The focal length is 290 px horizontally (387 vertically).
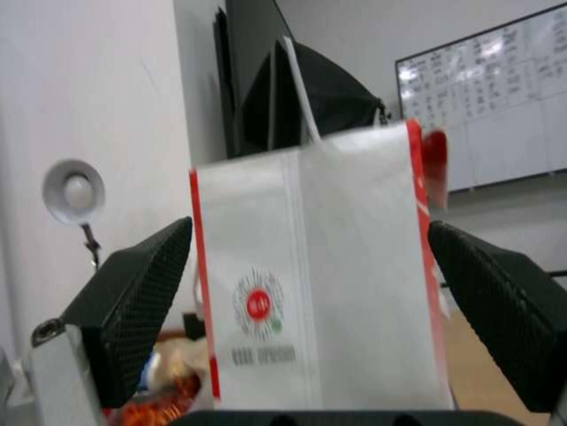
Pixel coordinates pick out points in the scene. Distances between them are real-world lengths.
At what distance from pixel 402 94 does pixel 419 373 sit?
2.440 meters

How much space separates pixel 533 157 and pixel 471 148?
400mm

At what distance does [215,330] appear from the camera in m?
0.251

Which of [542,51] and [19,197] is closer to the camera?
[19,197]

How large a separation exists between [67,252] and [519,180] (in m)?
2.804

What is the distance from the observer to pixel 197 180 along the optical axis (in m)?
0.253

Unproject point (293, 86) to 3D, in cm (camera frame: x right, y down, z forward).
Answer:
(4.2, -45.3, 136.1)

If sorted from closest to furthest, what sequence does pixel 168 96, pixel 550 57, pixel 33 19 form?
1. pixel 168 96
2. pixel 33 19
3. pixel 550 57

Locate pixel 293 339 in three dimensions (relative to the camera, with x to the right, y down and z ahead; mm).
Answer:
(7, 77, 235)

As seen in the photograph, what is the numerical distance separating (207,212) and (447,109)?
2468 mm

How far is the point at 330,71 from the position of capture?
1.318 metres

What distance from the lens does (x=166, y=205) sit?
3.062ft

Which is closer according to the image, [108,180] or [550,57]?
[108,180]

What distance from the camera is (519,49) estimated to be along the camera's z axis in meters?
2.071

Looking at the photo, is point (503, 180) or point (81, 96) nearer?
point (81, 96)

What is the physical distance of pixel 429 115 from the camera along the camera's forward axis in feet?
7.463

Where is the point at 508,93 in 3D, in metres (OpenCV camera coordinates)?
(1.649, -0.669, 2.106)

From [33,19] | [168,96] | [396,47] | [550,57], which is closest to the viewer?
[168,96]

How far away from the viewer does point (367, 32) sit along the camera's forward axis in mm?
2591

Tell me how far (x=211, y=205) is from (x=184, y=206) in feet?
2.336

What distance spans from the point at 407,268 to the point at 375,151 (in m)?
0.065

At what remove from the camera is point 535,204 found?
2.402m

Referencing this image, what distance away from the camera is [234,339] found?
247 mm
